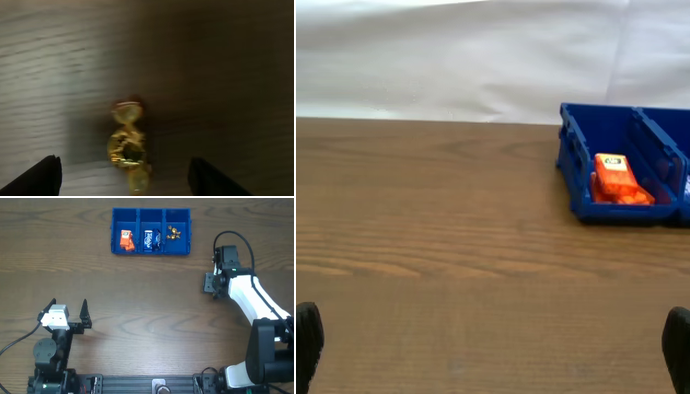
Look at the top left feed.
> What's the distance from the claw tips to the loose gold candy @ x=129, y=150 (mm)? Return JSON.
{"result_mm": 14}
